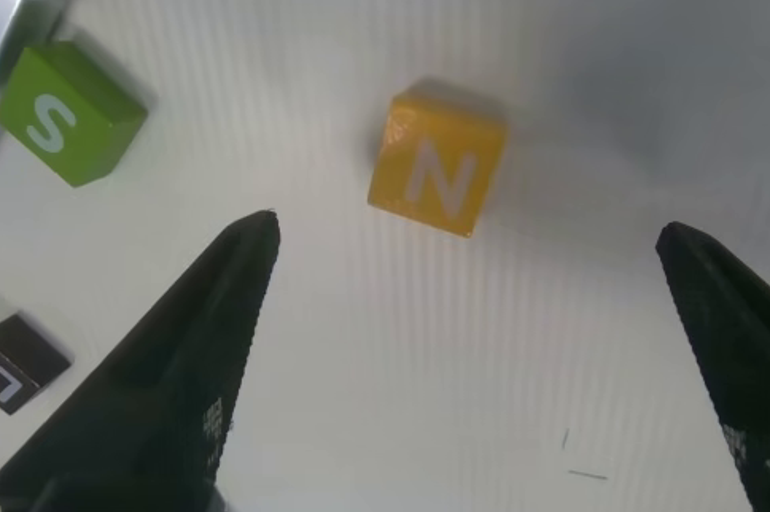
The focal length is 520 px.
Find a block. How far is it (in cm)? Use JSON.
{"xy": [69, 113], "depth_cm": 14.3}
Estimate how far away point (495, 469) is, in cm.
19.1
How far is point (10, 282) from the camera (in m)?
0.199
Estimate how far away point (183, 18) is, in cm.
14.2
